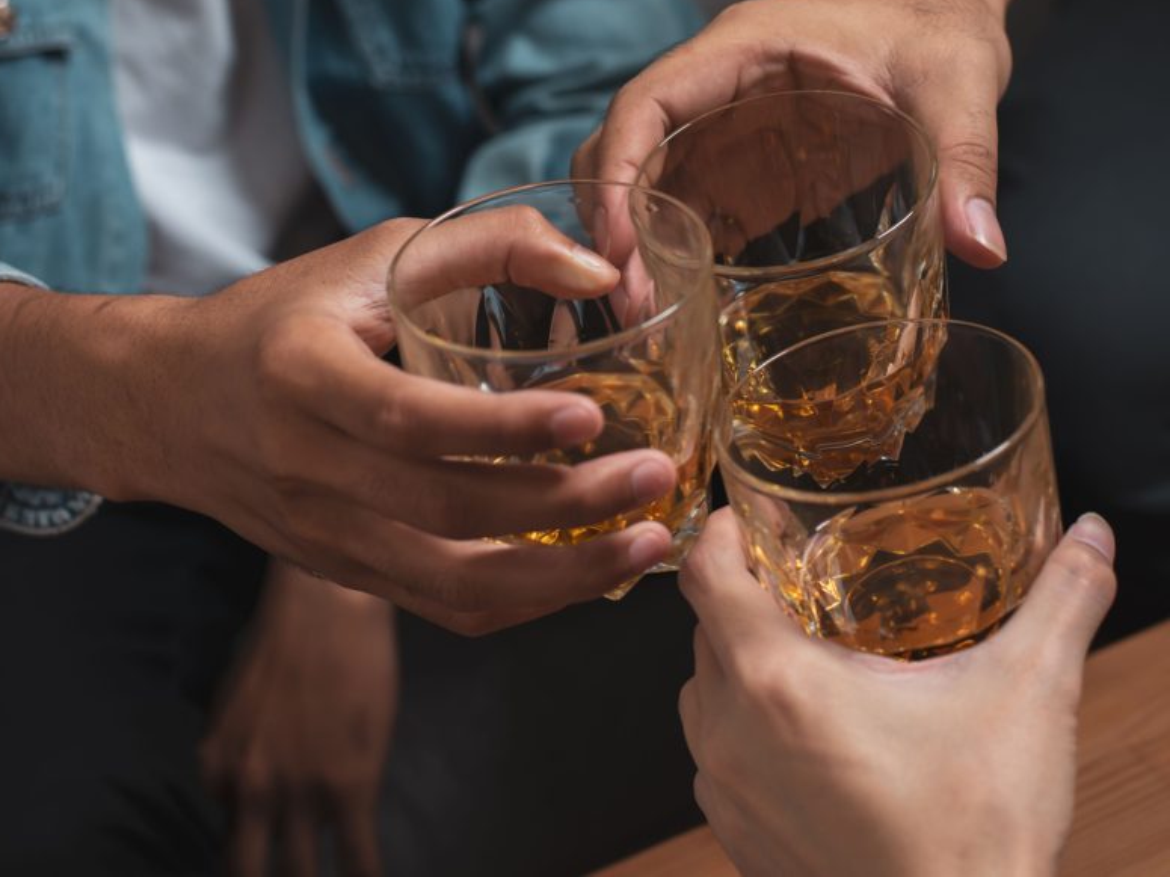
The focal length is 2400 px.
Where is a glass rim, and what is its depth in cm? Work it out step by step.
Position in the image: (550, 352)
Endpoints: (387, 296), (711, 258)
Apparent size = sqrt((711 - 387)^2 + (296 - 258)^2) = 326 px
Real size ≈ 7.8 cm
Depth = focal length * real size / apparent size = 2400 * 7.8 / 326 = 57.4 cm
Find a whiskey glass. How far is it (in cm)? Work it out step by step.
Position in the image: (580, 335)
Endpoints: (438, 218), (710, 446)
Apparent size = sqrt((710 - 438)^2 + (446 - 218)^2) = 355 px
Real size ≈ 9.0 cm
Depth = focal length * real size / apparent size = 2400 * 9.0 / 355 = 60.8 cm
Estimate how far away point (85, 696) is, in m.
0.887
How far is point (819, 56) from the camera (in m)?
0.724
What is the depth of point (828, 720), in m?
0.561
